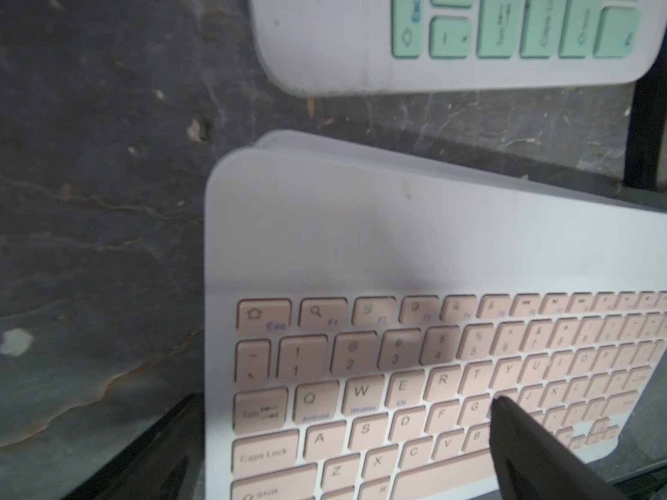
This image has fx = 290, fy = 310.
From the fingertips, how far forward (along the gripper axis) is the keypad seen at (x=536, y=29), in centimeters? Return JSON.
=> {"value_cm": 5.0}
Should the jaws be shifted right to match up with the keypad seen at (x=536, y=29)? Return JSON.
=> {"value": true}
